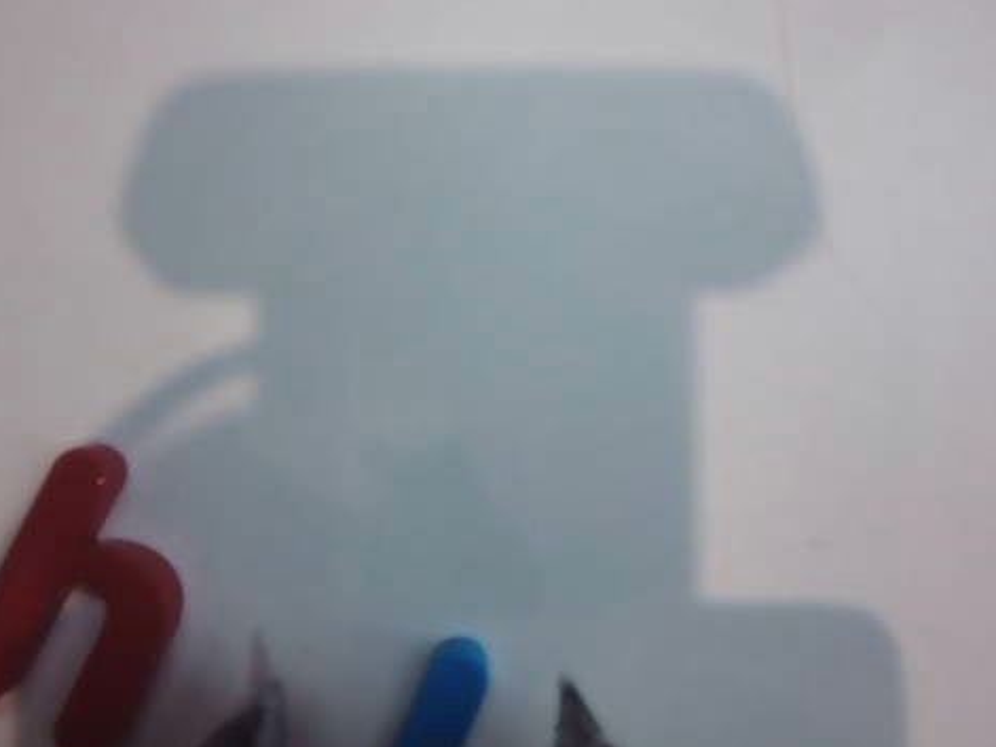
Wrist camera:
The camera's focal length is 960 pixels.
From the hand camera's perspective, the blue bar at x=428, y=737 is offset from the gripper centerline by 0.5 inches down.
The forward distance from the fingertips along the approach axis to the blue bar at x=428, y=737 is 0.2 inches.
